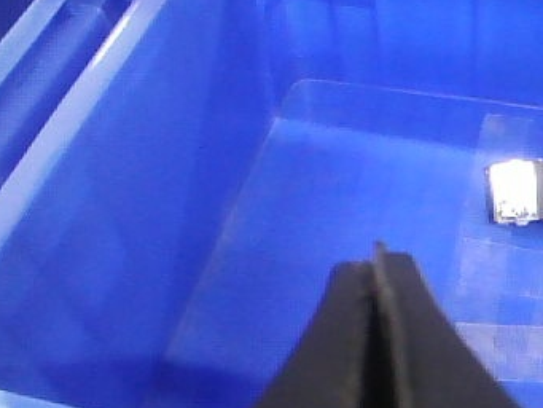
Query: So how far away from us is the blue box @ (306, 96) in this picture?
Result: approximately 54 centimeters
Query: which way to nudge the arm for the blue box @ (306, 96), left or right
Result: left
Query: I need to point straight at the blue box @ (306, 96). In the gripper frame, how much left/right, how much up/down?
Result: left 4 centimeters, down 12 centimeters
